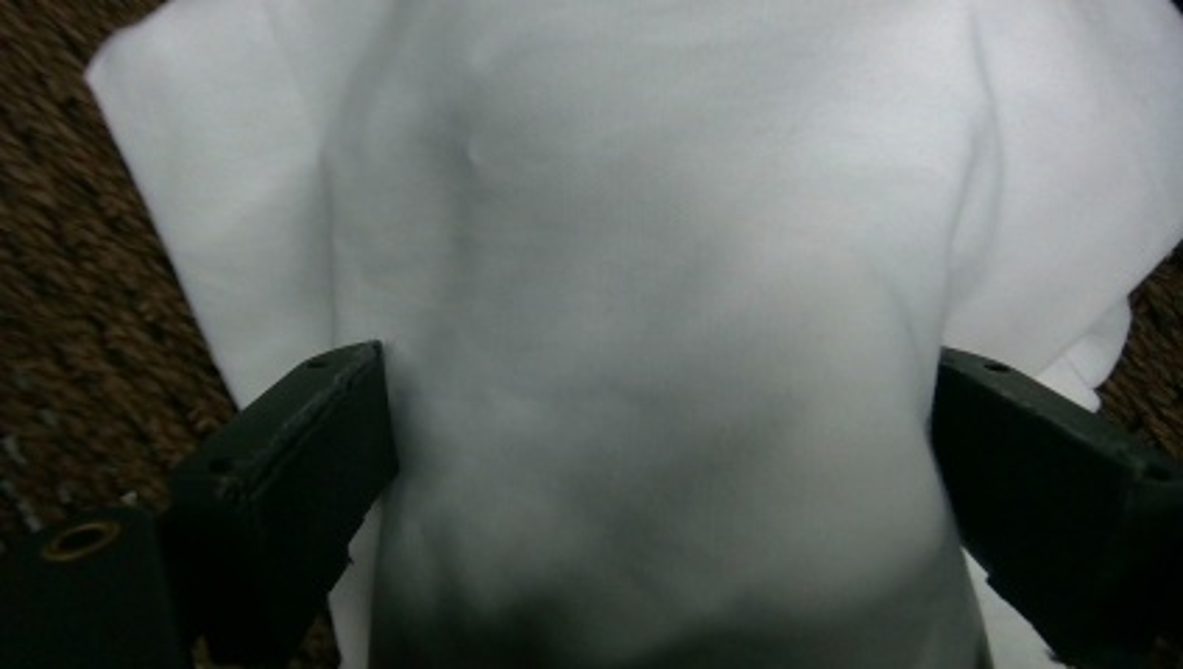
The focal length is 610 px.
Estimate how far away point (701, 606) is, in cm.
7.7
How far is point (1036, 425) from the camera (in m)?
0.069
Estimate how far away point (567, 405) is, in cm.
8.4
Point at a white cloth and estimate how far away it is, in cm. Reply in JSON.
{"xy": [657, 280], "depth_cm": 8.1}
